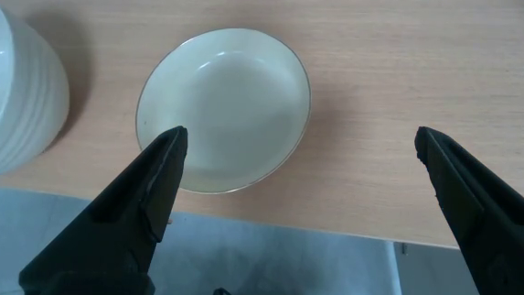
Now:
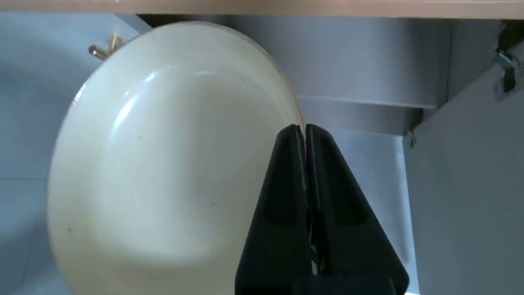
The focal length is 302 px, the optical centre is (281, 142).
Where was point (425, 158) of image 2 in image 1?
[420, 277]
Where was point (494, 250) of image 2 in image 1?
out of view
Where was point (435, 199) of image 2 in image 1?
out of view
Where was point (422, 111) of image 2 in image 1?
hidden
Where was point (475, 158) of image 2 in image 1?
out of view
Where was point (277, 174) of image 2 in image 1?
on the gripper
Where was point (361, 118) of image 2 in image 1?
hidden
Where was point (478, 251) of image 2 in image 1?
out of view
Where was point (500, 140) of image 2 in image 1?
out of view
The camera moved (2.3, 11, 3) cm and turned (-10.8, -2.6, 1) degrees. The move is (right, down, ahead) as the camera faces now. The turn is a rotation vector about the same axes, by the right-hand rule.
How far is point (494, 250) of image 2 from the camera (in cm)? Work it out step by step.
Same point in image 1: out of view, so can't triangulate
Estimated depth ≈ 31.8 cm
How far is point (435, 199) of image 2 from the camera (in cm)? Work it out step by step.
Same point in image 1: out of view, so can't triangulate
Estimated depth ≈ 50.8 cm
